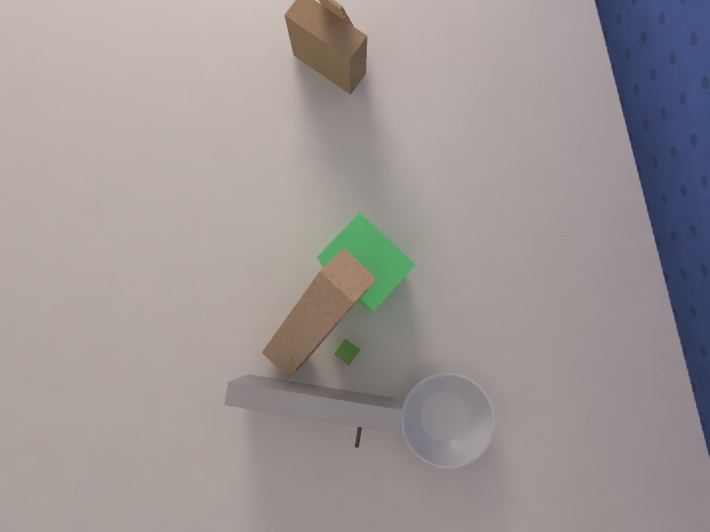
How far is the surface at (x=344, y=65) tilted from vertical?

Roughly 0°.

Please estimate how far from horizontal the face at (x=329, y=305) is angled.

Roughly 55°.

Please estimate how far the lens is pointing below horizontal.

Roughly 84°.

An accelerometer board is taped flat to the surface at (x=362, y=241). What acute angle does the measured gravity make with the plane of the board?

Roughly 90°.

